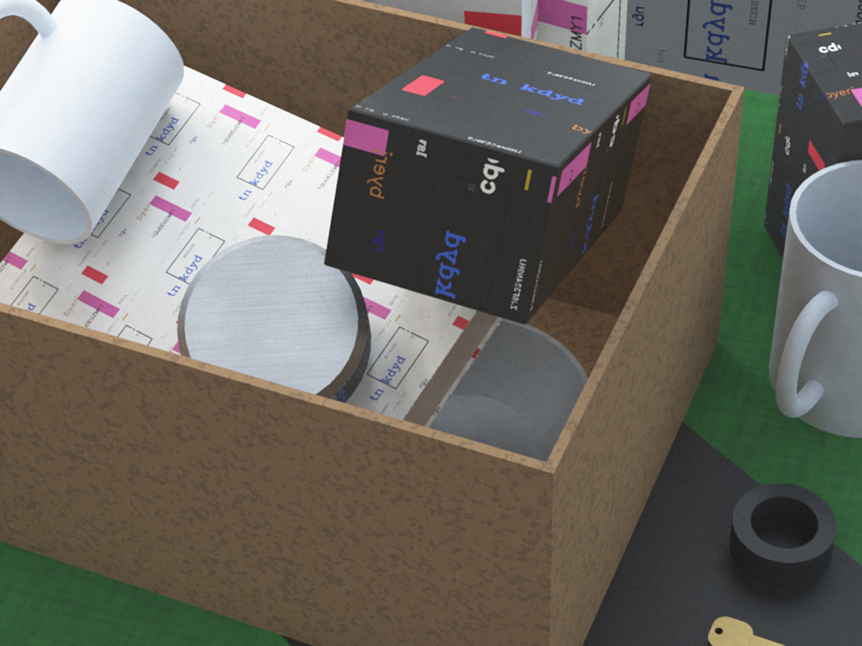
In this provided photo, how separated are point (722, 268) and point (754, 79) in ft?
1.829

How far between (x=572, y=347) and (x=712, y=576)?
163 millimetres

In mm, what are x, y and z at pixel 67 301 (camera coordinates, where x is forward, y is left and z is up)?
(962, 176, 11)

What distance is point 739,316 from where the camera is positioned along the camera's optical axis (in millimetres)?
1073

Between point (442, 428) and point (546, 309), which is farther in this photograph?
point (546, 309)

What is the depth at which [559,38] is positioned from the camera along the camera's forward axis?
3.635 ft

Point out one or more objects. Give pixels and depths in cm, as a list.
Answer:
- mug (822, 304): 94.2 cm
- can (278, 316): 88.0 cm

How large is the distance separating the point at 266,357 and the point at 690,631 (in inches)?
9.34

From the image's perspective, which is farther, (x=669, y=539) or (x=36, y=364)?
(x=669, y=539)

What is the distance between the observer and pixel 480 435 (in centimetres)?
100.7

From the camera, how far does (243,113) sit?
3.265 feet

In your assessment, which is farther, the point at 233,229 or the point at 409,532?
the point at 233,229

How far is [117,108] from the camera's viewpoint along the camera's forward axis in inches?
36.92

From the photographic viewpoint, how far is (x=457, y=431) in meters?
1.009

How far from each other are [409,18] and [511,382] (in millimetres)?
192

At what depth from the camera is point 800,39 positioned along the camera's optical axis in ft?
3.369

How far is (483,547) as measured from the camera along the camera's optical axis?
822 millimetres

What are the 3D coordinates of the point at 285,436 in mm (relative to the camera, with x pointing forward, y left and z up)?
(824, 60, -47)
